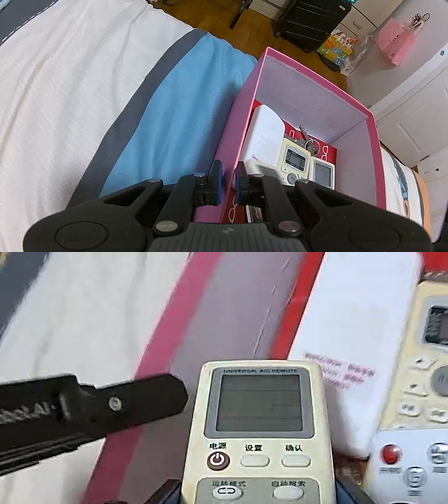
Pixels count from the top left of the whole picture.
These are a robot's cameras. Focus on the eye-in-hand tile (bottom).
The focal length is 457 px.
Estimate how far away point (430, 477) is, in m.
0.18
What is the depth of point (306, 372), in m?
0.16
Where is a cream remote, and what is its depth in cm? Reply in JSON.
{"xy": [256, 483], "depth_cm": 12.4}
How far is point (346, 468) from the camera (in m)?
0.22
